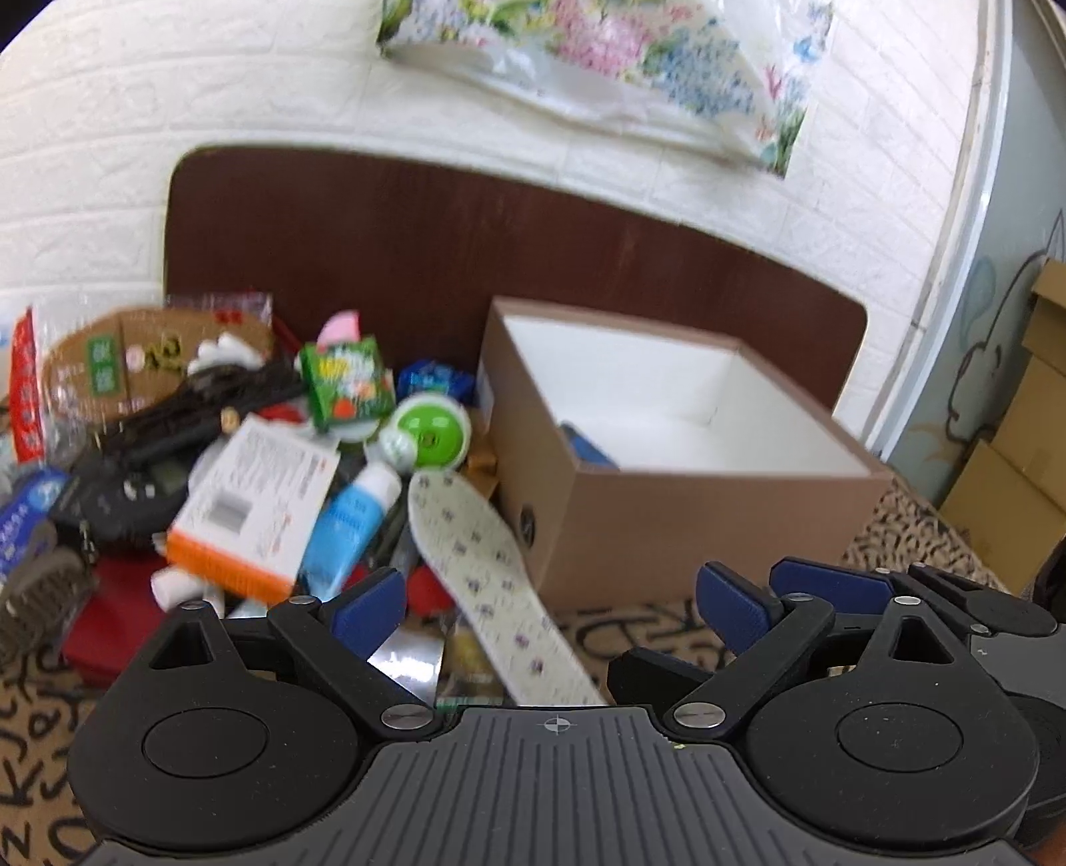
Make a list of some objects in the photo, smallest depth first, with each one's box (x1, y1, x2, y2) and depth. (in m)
black electronic device: [69, 560, 1066, 866]; 0.047 m
white spotted shoe insole: [408, 470, 606, 707]; 0.298 m
green snack packet: [300, 336, 396, 431]; 0.332 m
floral plastic sheet: [378, 0, 832, 176]; 0.356 m
brown food package: [462, 408, 498, 501]; 0.383 m
blue packet: [396, 360, 475, 405]; 0.428 m
brown cardboard box: [478, 299, 891, 610]; 0.493 m

